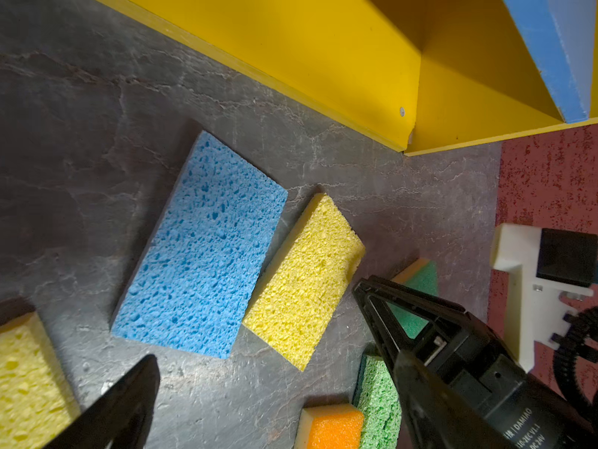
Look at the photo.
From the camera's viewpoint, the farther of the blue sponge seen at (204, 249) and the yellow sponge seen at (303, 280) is the yellow sponge.
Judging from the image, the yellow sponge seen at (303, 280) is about 12 cm long.
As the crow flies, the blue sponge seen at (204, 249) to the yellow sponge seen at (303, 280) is 9 cm.
